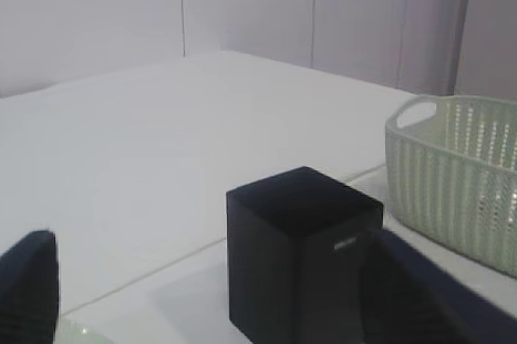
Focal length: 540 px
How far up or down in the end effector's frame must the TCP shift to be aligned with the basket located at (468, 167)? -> 4.3 inches down
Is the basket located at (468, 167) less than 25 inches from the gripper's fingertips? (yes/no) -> Yes
